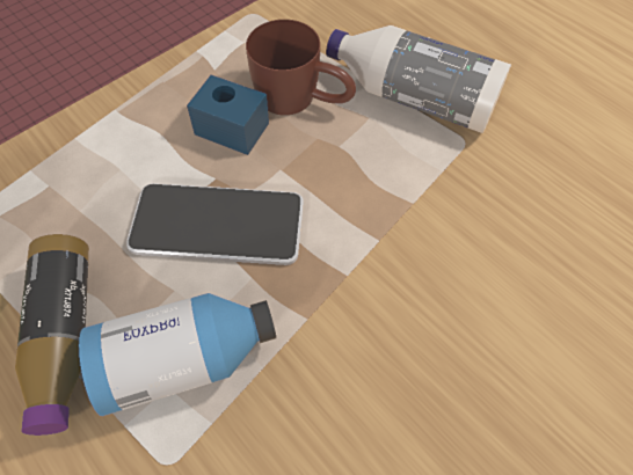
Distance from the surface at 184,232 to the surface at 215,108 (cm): 12.1
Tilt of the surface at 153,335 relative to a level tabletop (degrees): 1
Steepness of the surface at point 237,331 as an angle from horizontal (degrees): 44
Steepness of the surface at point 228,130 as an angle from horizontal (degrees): 90
